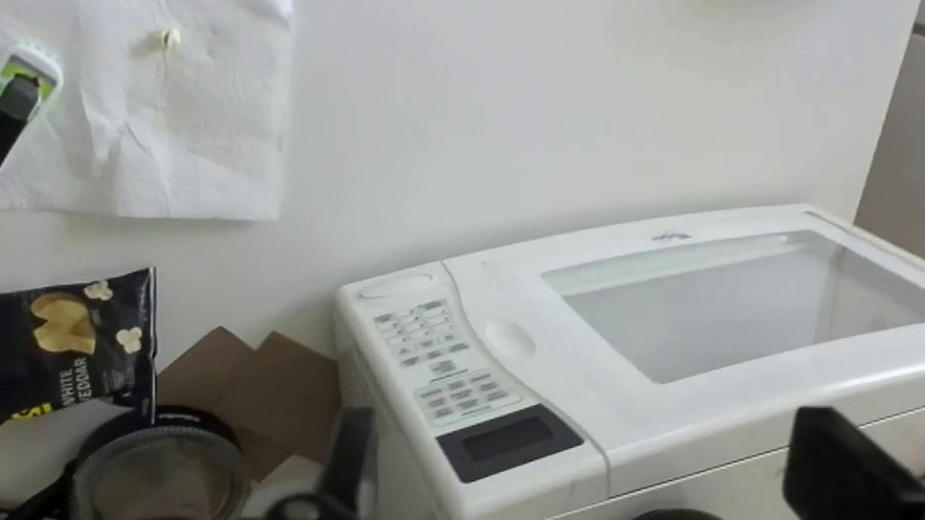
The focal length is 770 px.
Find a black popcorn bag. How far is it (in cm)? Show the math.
Position in the image: (17, 353)
Opposite edges: (26, 291), (46, 413)
Apparent size = sqrt((46 - 26)**2 + (413 - 291)**2) = 124 px
Real size ~ 9.3 cm
Distance = focal length * real size / apparent size = 770 * 9.3 / 124 = 57.8 cm
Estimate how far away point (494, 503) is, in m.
0.45
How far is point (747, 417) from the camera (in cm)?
48.9
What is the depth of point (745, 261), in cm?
70.4
